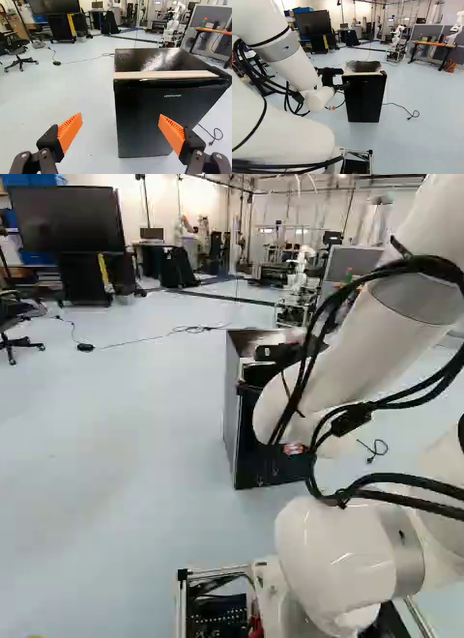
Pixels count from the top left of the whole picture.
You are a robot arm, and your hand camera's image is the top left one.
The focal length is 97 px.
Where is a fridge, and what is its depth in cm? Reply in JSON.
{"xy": [150, 115], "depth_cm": 45.6}
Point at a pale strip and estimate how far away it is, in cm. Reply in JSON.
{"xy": [166, 75], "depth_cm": 39.4}
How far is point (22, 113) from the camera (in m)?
1.137
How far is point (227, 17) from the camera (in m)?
2.018
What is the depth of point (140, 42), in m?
4.171
